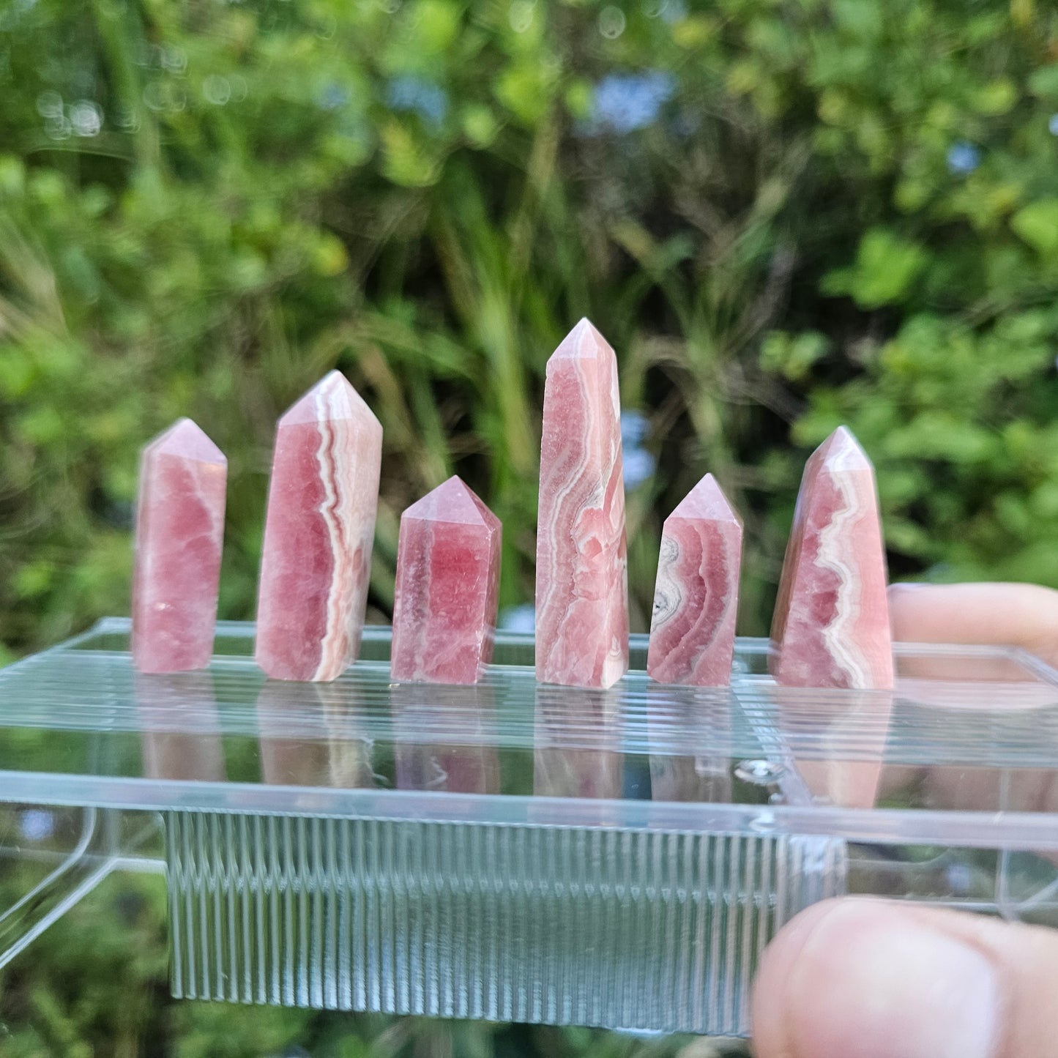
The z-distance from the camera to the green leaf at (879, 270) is 41.8 cm.
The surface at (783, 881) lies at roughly 26.8 cm from the camera.
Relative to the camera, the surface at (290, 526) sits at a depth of 29.8 cm.
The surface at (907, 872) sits 26.9 cm from the camera.
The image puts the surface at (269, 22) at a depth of 44.1 cm.
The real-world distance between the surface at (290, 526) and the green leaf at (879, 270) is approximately 22.7 cm.
